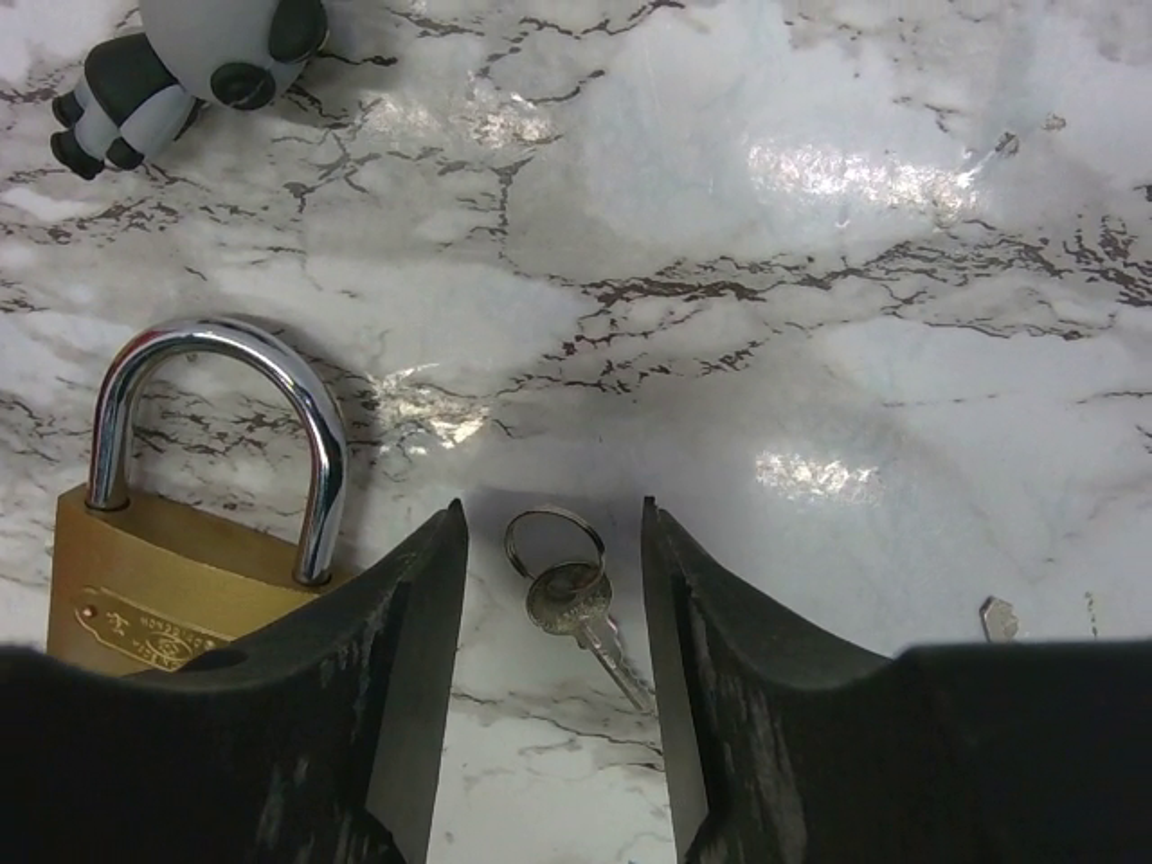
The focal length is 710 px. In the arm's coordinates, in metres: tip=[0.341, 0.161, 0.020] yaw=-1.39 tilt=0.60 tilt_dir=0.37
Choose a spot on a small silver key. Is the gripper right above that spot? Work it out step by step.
Small silver key: at (580, 603)
Where the gripper would land: (556, 518)
Offset right in the image ≈ 0.005 m
Offset up in the image ≈ -0.021 m
Image right, in the arm's axes = (cos(yaw), sin(yaw)) = (cos(-1.39), sin(-1.39)) = (0.180, -0.984)
Image up, in the arm's axes = (-sin(yaw), cos(yaw)) = (0.984, 0.180)
Move = offset right · image right + offset up · image up = 0.005 · (0.180, -0.984) + (-0.021) · (0.984, 0.180) = (-0.020, -0.009) m
New position = tip + move = (0.341, 0.161) + (-0.020, -0.009) = (0.321, 0.152) m
Distance to move = √((-0.020)² + (-0.009)²) = 0.022 m
Lined up (within 0.02 m)? 0.022 ≥ 0.02, so no
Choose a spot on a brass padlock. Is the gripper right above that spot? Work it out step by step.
Brass padlock: at (168, 580)
Where the gripper would land: (556, 518)
Offset right in the image ≈ -0.082 m
Offset up in the image ≈ -0.011 m
Image right, in the arm's axes = (cos(yaw), sin(yaw)) = (cos(-1.39), sin(-1.39)) = (0.180, -0.984)
Image up, in the arm's axes = (-sin(yaw), cos(yaw)) = (0.984, 0.180)
Move = offset right · image right + offset up · image up = -0.082 · (0.180, -0.984) + (-0.011) · (0.984, 0.180) = (-0.026, 0.079) m
New position = tip + move = (0.341, 0.161) + (-0.026, 0.079) = (0.315, 0.240) m
Distance to move = √((-0.026)² + 0.079²) = 0.083 m
Lined up (within 0.02 m)? 0.083 ≥ 0.02, so no
